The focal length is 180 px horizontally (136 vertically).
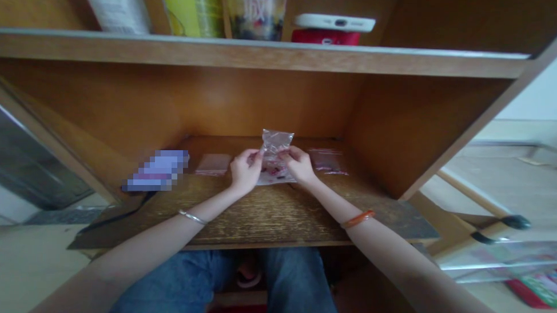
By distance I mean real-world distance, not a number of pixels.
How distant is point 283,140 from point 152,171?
0.991 ft

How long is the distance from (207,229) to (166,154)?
9.81 inches

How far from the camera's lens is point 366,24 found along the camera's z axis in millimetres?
174

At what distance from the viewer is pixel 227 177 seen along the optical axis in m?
0.438

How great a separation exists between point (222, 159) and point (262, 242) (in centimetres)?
30.2

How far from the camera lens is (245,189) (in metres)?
0.353

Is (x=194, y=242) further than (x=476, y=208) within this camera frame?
No

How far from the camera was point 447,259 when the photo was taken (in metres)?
0.584

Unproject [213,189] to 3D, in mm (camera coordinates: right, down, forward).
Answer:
(-145, 97, 408)

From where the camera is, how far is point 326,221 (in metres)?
0.344

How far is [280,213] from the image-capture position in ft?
1.172

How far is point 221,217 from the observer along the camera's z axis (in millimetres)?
341

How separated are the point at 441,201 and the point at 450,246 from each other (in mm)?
205

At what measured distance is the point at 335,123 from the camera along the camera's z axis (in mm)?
618

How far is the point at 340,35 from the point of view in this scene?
0.715 feet

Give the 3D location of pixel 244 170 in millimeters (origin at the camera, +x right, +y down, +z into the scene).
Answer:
(-68, 36, 360)

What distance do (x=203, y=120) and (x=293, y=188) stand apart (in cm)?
44.3

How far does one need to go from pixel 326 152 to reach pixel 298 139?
142 mm

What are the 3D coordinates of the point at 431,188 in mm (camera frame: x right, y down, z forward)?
(458, 129, 560)
